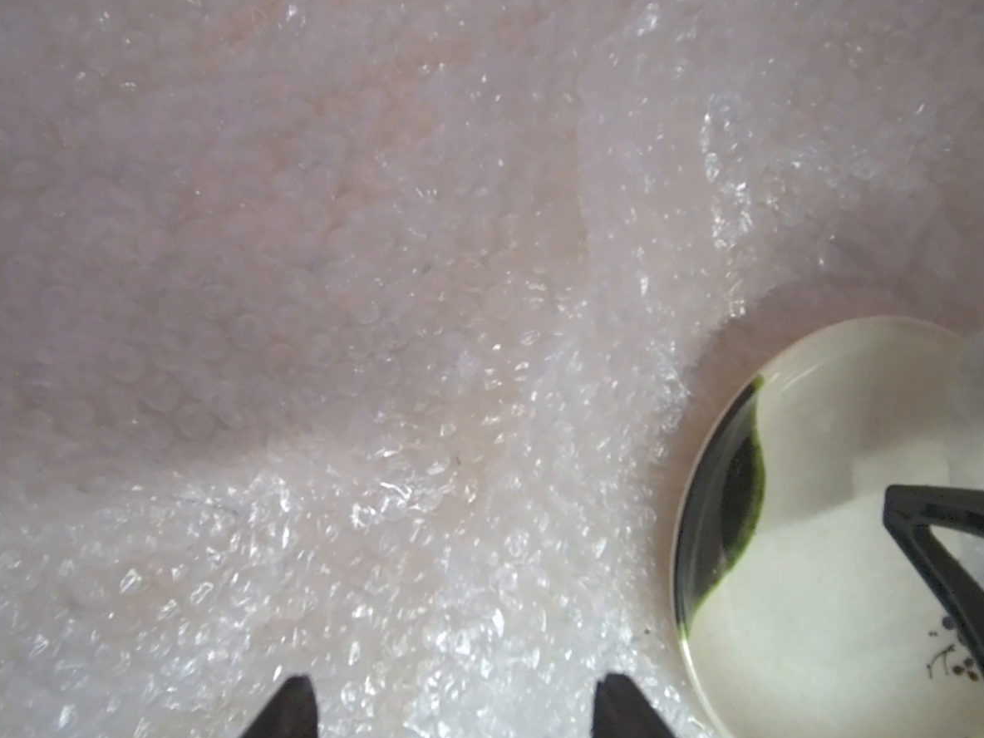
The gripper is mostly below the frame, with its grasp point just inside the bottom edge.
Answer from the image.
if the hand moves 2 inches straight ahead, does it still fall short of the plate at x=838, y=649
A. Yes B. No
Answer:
A
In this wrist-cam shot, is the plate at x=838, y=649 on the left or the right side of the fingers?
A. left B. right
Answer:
B
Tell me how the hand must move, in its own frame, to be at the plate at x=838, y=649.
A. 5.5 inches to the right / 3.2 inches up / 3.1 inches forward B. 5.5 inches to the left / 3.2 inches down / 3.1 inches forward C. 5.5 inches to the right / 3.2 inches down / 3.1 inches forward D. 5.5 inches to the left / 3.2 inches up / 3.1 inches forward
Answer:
C
